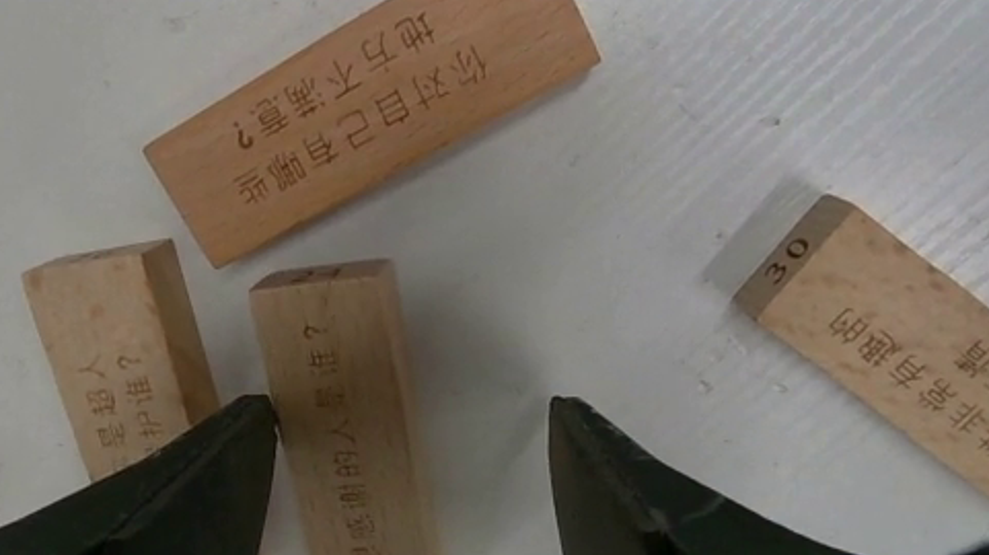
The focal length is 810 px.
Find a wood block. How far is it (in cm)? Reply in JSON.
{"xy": [484, 35], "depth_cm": 12.5}
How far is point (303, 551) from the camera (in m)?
0.174
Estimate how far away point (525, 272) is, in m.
0.150
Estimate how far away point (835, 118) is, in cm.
13.7
